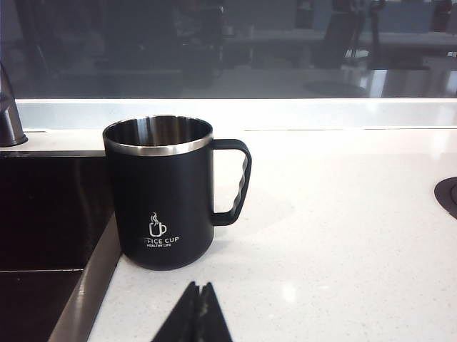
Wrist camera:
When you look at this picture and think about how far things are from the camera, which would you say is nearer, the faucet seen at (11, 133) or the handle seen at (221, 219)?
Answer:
The handle is closest.
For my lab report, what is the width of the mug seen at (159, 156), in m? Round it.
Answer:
0.11 m or so.
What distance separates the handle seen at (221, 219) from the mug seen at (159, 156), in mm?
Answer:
About 93 mm.
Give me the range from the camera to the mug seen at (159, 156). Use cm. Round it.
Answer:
I'd estimate 22 cm.
